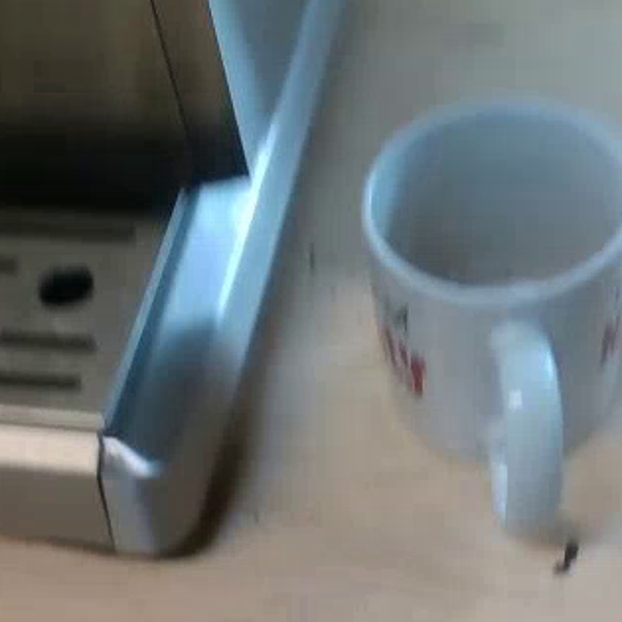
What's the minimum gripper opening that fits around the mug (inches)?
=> Approx. 3.1 inches
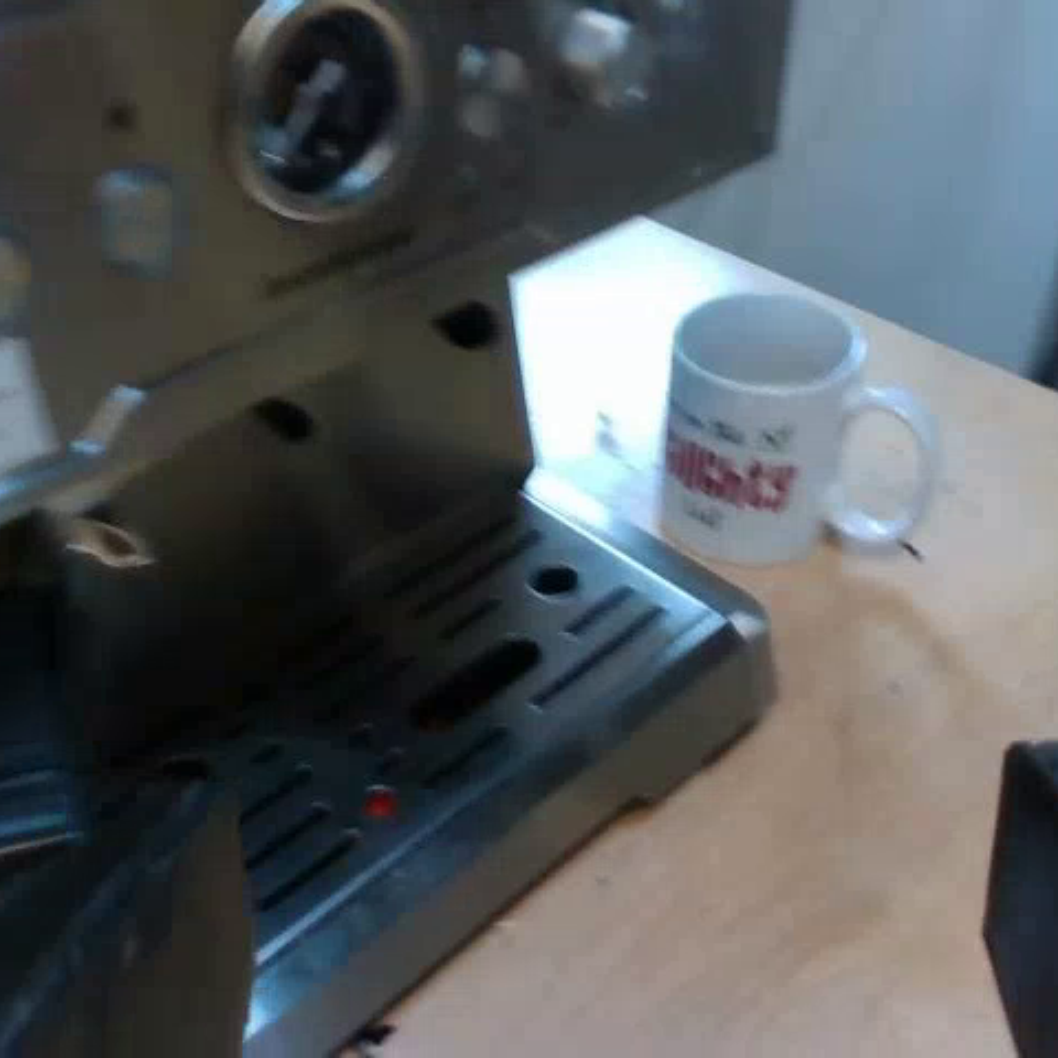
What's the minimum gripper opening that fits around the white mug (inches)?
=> Approx. 4.4 inches
